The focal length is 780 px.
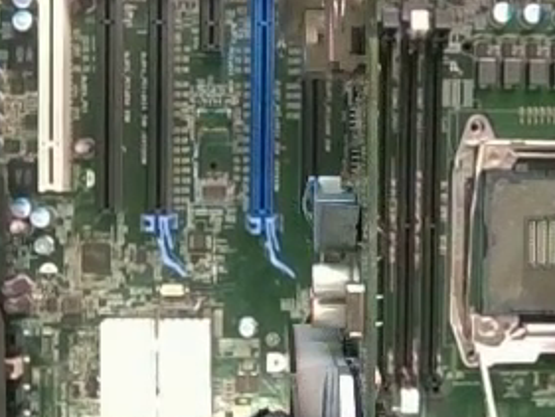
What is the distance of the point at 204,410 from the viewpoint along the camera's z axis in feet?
1.029

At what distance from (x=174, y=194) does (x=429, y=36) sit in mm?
119

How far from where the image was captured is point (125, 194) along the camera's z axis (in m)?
0.314

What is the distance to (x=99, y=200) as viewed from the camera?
12.10 inches

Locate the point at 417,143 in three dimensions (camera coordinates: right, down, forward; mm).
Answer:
(57, -26, 315)

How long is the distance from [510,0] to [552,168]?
7.0cm

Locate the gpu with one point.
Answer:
(332, 218)

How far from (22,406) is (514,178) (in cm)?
22.0

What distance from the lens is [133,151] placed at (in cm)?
31.4

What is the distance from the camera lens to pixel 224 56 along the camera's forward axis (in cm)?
31.3

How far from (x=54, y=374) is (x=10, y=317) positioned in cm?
2.9

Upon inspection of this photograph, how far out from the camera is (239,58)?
1.028ft

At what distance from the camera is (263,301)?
1.040 ft

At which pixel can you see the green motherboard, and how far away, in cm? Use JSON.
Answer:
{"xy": [194, 378], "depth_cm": 31.3}

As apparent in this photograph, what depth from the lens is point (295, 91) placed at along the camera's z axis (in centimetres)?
31.3

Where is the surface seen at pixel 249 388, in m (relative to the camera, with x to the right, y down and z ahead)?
(-0.011, 0.073, 0.318)

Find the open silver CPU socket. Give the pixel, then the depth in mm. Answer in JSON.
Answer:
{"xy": [538, 238], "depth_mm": 317}
